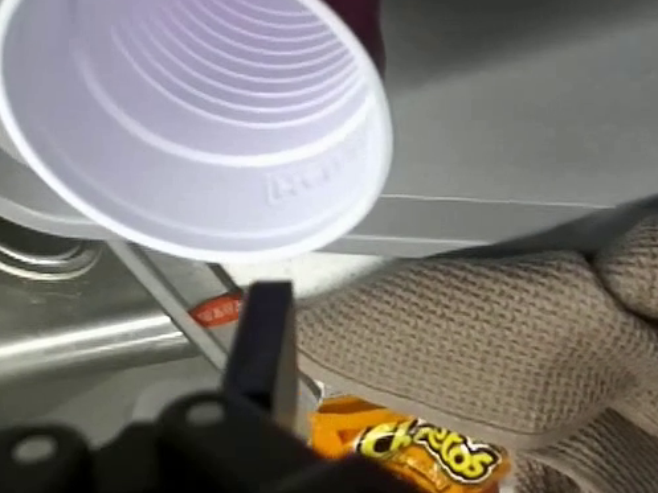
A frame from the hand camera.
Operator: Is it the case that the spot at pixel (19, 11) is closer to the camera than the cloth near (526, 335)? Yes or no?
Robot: Yes
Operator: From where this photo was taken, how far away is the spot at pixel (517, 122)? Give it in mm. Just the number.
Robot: 354
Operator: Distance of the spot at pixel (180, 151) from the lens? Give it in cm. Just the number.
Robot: 27
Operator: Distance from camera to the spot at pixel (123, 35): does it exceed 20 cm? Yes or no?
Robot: Yes
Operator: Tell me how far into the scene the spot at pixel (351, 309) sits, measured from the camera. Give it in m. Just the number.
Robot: 0.39
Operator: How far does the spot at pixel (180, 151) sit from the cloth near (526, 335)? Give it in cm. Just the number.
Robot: 15
